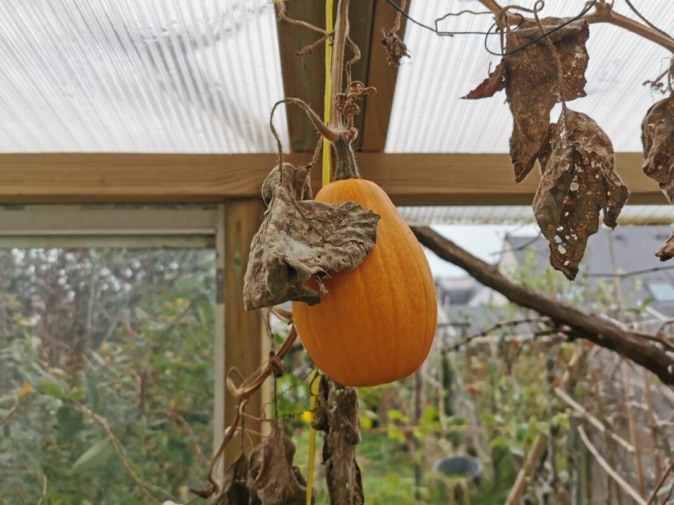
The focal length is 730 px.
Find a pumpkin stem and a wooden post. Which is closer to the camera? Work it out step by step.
Pumpkin stem: at (345, 160), depth ~ 64.3 cm
Wooden post: at (237, 315), depth ~ 113.9 cm
Compare the depths: 64.3 < 113.9
Closer: pumpkin stem
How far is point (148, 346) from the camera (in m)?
1.238
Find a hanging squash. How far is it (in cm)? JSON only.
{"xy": [371, 297], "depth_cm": 57.8}
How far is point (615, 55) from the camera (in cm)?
98.7
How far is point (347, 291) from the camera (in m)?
0.576
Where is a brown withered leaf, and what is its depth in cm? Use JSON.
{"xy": [577, 189], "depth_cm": 61.4}
